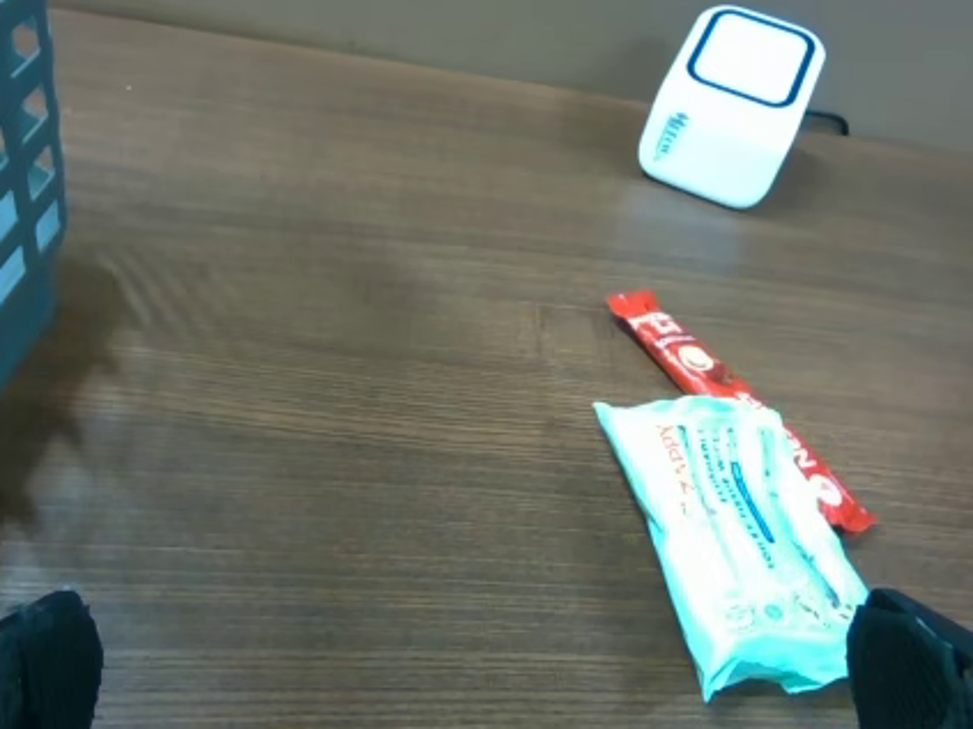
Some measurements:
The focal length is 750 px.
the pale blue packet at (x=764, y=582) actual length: 0.115 meters.
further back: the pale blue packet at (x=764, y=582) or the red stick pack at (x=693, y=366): The red stick pack.
